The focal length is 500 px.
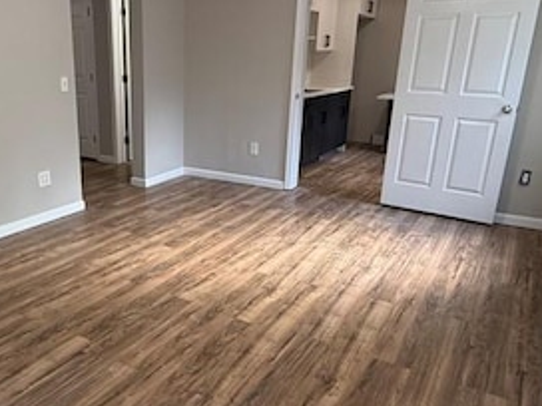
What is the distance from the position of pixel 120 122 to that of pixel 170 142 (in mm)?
843

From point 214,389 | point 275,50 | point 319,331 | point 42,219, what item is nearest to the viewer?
point 214,389

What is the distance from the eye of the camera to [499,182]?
169 inches

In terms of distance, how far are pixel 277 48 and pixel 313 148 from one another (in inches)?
59.6

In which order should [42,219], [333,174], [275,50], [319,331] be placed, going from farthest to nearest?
1. [333,174]
2. [275,50]
3. [42,219]
4. [319,331]

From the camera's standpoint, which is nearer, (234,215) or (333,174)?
(234,215)

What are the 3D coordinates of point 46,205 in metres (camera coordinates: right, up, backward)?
(-1.86, -0.03, -3.85)

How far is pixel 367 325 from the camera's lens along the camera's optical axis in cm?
272

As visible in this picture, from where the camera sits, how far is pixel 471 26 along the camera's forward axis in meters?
4.14

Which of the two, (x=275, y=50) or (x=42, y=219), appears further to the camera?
(x=275, y=50)

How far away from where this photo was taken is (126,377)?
2100 millimetres

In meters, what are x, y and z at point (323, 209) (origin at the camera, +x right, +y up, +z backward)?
(0.41, -0.07, -4.64)

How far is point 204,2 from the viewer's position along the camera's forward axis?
16.5 feet

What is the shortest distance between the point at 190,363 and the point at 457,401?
1.12m

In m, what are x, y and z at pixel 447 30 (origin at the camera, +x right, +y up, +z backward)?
(1.29, 1.32, -4.22)

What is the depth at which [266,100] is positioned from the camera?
5058 mm

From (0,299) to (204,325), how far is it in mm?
1183

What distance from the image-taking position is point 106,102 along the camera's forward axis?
565 cm

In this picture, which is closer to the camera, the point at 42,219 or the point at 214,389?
the point at 214,389

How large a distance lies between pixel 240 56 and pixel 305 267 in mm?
2573

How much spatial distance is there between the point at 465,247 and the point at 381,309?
1305 millimetres

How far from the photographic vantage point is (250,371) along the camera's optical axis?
7.36 feet

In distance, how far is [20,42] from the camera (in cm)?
338
